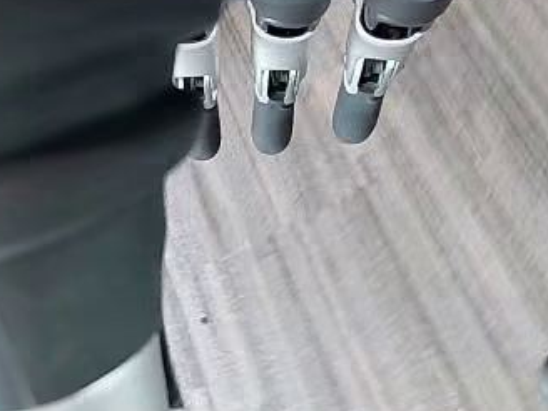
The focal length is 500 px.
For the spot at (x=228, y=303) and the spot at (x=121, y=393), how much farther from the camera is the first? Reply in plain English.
The spot at (x=228, y=303) sits 64.2 cm further back.
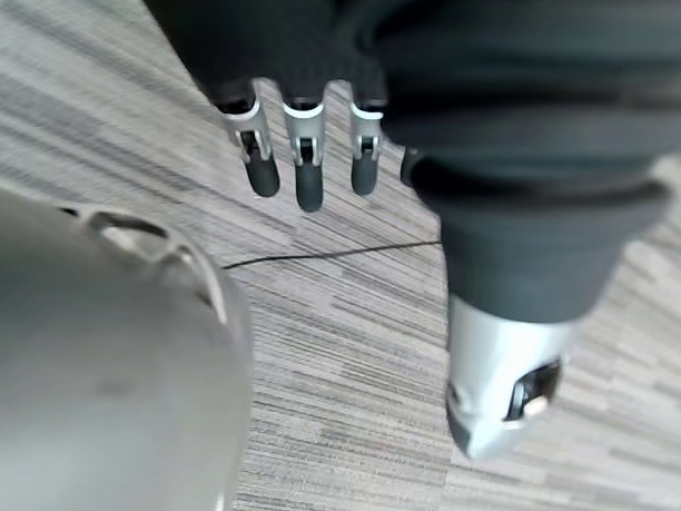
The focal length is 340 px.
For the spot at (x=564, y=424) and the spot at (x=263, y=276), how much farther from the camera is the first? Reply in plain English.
The spot at (x=564, y=424) sits 23.3 cm further back.
